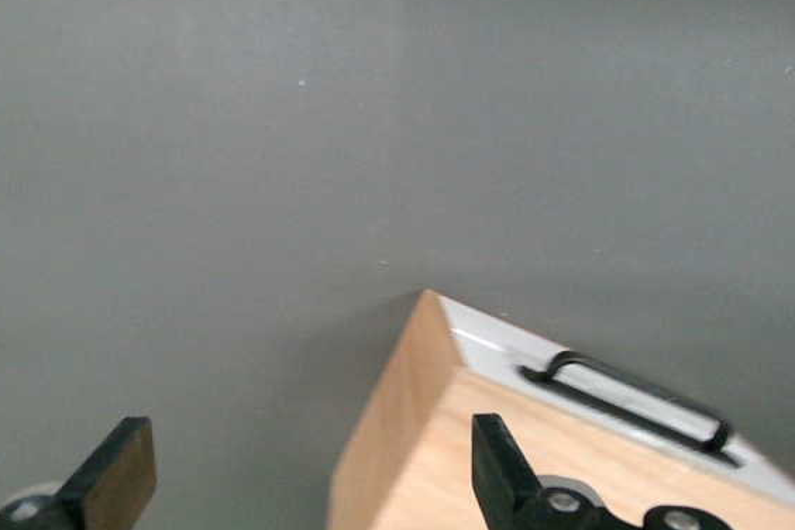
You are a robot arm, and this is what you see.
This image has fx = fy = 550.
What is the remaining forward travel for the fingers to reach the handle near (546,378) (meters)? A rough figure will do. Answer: 0.27 m
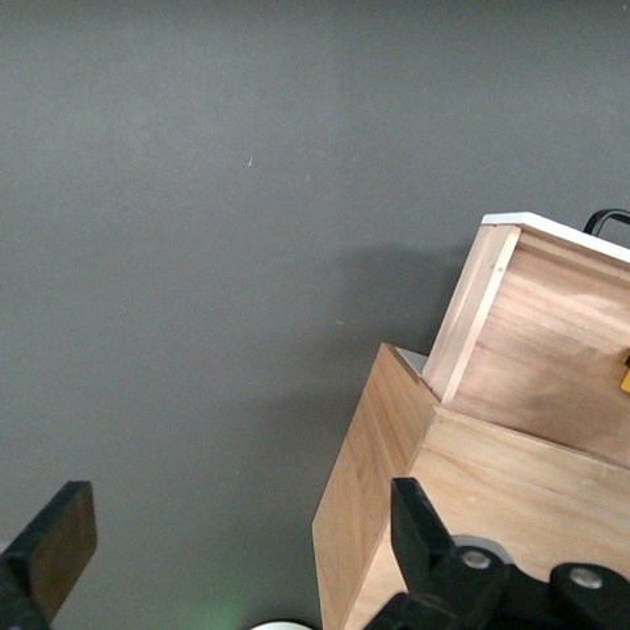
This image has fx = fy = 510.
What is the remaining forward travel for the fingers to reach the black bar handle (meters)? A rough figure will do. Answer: 0.27 m
